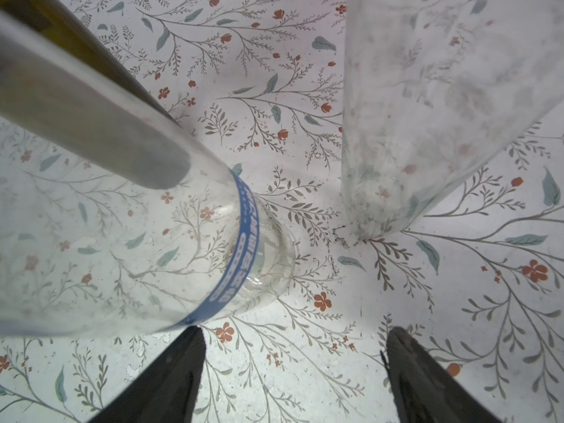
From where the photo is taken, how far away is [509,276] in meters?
0.175

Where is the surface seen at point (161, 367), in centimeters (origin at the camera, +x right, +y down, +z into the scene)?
(-3.6, 4.4, 7.5)

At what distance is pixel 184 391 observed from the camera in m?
0.087

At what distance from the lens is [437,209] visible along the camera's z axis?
0.200m

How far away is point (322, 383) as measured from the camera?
0.186 m

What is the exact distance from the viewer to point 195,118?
289 millimetres

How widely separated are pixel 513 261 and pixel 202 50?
0.401 m

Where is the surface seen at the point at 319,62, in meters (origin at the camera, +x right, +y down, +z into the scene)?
(0.045, -0.162, 0.272)

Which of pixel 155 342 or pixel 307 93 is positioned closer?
pixel 155 342

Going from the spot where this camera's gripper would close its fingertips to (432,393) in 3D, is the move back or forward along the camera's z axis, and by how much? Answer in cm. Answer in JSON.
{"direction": "back", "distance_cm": 3.1}

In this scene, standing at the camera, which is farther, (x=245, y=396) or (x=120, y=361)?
(x=120, y=361)

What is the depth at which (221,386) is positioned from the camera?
7.97 inches

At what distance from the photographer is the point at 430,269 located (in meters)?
0.189

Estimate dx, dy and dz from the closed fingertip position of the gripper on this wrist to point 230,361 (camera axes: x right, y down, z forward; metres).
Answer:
(-0.049, 0.070, 0.110)

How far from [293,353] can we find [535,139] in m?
0.274

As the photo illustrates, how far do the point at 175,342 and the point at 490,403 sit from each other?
21.3cm

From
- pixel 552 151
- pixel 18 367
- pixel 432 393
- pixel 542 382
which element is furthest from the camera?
pixel 18 367

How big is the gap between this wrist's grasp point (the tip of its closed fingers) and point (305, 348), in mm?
115

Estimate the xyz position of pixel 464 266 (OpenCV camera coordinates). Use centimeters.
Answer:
(14.8, 4.1, 18.4)

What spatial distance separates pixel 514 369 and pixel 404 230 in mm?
114

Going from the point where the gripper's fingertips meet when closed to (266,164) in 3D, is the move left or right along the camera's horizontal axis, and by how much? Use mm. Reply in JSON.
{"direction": "left", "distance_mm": 21}

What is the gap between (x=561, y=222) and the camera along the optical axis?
6.94 inches

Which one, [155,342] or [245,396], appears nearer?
[245,396]

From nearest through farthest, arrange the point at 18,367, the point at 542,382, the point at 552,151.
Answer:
the point at 542,382
the point at 552,151
the point at 18,367

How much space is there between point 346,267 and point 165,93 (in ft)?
0.981

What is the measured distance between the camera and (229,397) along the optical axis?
19.9 centimetres

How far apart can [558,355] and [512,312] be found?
34 mm
